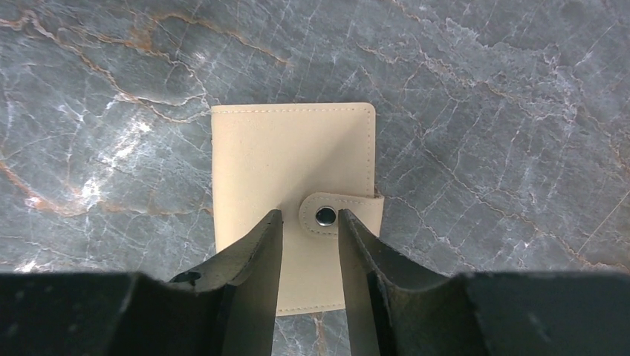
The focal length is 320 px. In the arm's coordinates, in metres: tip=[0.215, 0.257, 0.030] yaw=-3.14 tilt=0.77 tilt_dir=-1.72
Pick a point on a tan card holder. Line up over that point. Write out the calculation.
Tan card holder: at (294, 148)
Going straight down, the gripper lands at: (309, 213)
Error right in the image: about -0.007 m
Error up in the image: about 0.031 m
Image right, in the arm's axes = (cos(yaw), sin(yaw)) = (cos(-3.14), sin(-3.14)) = (-1.000, -0.002)
Image up, in the arm's axes = (-sin(yaw), cos(yaw)) = (0.002, -1.000)
Move = error right * image right + error up * image up = -0.007 * (-1.000, -0.002) + 0.031 * (0.002, -1.000) = (0.007, -0.031) m
New position = tip + move = (0.215, 0.257) + (0.007, -0.031) = (0.222, 0.226) m
Length of the move = sqrt(0.007^2 + (-0.031)^2) = 0.032 m
Already lined up (within 0.02 m)? 0.032 >= 0.02, so no
